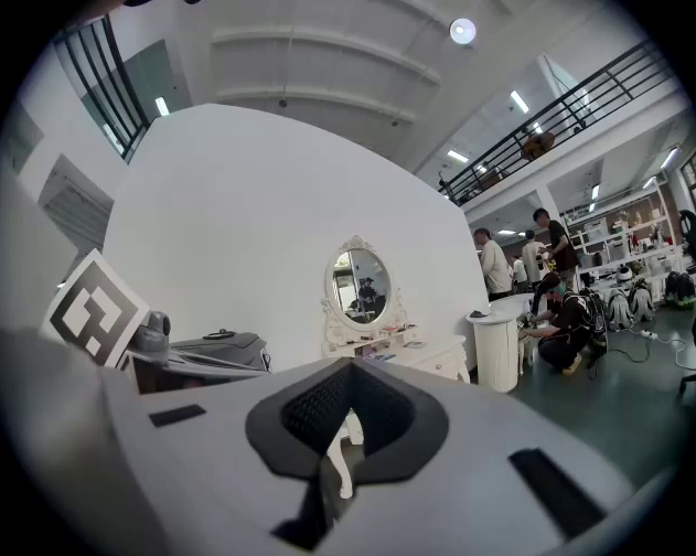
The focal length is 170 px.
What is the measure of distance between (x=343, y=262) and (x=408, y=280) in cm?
57.0

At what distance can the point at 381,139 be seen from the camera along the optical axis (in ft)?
12.613

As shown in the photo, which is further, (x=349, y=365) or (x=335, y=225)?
(x=335, y=225)

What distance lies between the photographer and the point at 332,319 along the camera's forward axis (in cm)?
109.8

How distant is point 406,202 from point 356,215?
62.3 centimetres

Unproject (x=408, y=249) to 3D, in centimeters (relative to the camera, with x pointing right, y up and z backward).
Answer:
(53.6, 25.0, -141.6)

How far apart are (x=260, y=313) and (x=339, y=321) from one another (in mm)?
506

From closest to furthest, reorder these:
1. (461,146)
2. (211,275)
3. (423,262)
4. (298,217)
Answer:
(211,275) → (298,217) → (423,262) → (461,146)

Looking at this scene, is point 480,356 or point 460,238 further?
point 460,238

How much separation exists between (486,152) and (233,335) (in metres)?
5.091

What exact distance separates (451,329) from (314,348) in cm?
126.8

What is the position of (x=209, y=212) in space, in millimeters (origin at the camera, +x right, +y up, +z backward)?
(-931, 439, -892)

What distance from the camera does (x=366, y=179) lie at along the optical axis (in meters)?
1.442

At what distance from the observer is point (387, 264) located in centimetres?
130.1

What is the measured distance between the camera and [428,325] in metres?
1.324

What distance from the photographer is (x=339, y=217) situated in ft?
4.098

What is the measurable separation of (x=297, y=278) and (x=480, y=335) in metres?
1.599

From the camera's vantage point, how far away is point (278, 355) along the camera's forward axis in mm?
949

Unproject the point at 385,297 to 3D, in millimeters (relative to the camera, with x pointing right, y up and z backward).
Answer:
(294, -152, -1284)

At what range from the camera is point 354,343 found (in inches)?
41.16

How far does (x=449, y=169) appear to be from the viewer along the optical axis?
4316mm

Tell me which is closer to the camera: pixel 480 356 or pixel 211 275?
pixel 211 275

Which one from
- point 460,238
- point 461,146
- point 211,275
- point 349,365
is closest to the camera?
point 349,365
